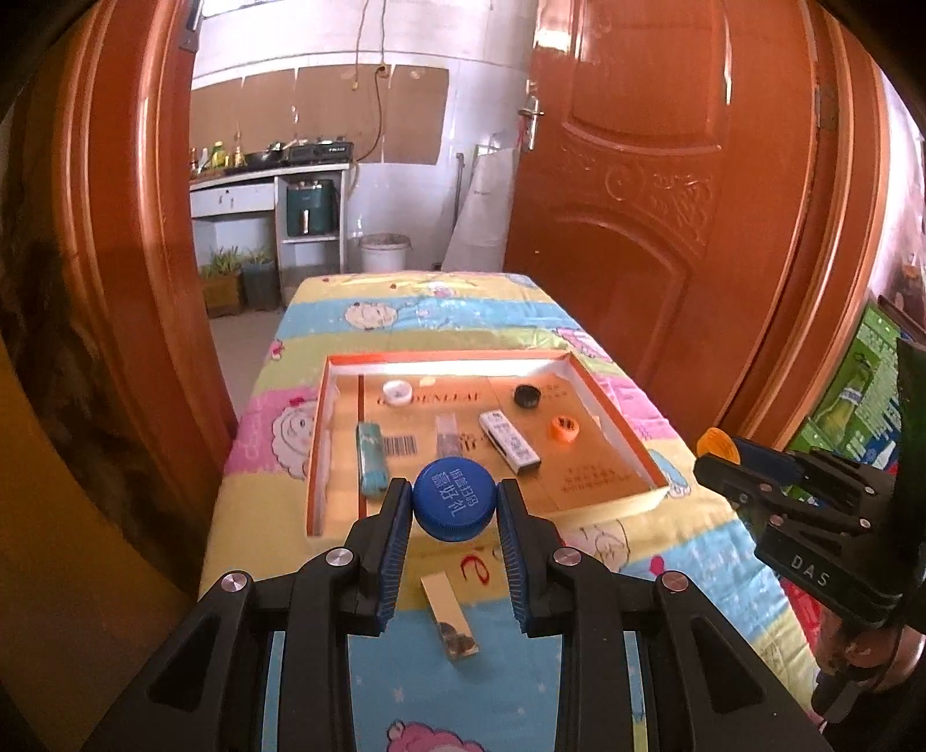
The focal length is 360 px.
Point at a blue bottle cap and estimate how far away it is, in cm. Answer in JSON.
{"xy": [455, 505], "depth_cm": 11.6}
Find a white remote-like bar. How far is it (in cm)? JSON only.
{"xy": [510, 441], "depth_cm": 32.3}
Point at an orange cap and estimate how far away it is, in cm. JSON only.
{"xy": [565, 428], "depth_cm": 34.7}
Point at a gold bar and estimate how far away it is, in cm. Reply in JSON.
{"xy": [450, 616], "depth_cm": 19.3}
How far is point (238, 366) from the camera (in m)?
1.278
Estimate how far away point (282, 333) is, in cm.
48.3
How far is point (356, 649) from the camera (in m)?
0.178
